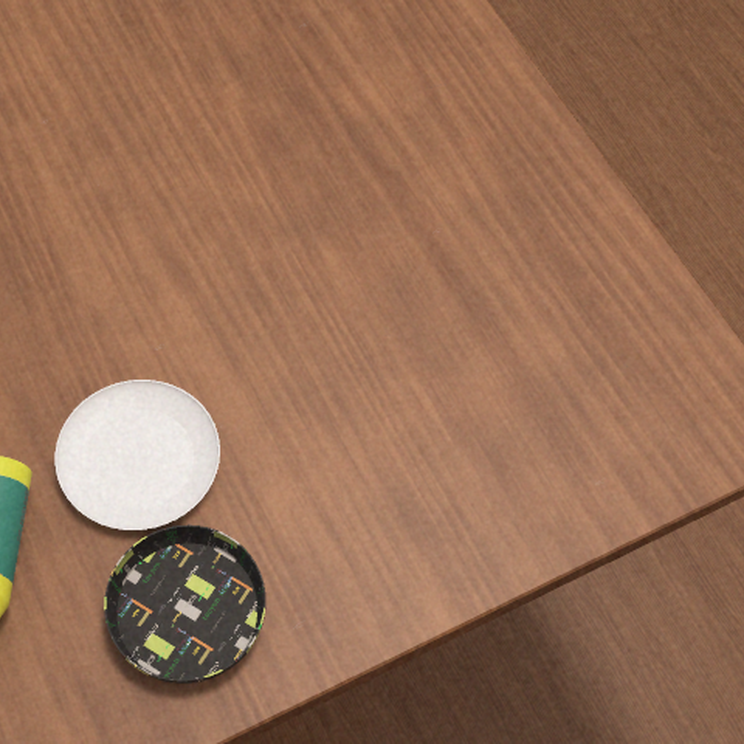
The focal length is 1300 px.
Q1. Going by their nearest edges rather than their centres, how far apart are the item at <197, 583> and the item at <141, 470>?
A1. 0.8cm

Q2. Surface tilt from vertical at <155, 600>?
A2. 90 degrees

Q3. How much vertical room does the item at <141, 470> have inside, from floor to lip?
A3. 1.1cm

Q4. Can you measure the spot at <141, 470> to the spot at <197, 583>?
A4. 10.5cm

